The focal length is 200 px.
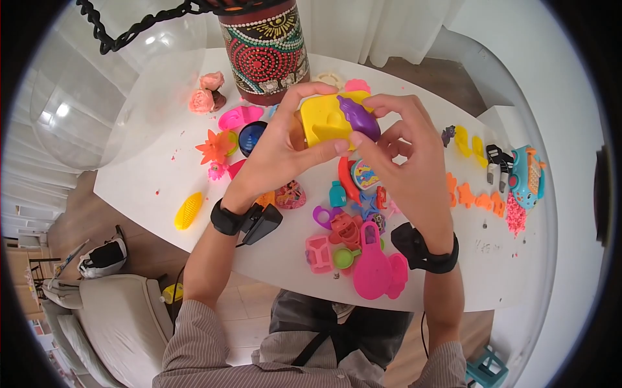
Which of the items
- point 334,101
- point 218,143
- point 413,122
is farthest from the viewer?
point 218,143

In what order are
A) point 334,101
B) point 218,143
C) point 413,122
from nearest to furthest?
point 413,122 → point 334,101 → point 218,143

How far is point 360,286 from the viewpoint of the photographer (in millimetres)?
292

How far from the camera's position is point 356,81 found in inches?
14.00

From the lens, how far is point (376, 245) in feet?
0.980

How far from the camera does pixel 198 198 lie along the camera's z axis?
31.0 cm

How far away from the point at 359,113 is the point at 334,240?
0.196 m

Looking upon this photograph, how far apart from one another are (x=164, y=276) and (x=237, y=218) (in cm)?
98.5

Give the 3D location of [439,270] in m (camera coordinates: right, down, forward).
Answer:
(0.153, 0.086, 0.180)

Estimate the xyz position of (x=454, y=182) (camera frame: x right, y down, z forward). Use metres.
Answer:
(0.304, -0.026, 0.326)

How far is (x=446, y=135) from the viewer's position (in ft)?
1.047

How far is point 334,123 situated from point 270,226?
0.156 m

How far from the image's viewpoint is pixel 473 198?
0.319 metres

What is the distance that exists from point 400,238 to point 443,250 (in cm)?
6.1

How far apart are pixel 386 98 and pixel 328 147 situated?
0.077m

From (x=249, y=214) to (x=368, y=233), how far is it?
189mm

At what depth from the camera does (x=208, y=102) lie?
11.37 inches

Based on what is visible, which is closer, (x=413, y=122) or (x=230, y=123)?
(x=413, y=122)

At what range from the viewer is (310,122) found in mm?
200

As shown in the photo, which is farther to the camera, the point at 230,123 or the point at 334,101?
the point at 230,123

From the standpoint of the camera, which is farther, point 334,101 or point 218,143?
point 218,143

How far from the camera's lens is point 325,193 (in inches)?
13.33

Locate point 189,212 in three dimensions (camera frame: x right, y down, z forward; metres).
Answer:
(-0.200, 0.029, 0.299)
